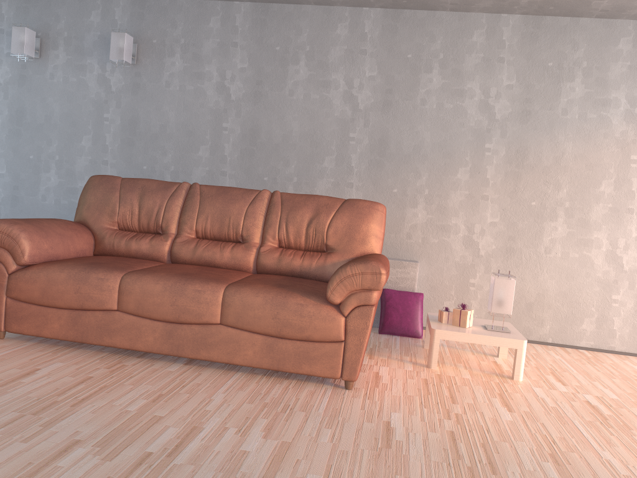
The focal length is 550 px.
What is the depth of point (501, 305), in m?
3.34
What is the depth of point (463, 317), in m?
3.37
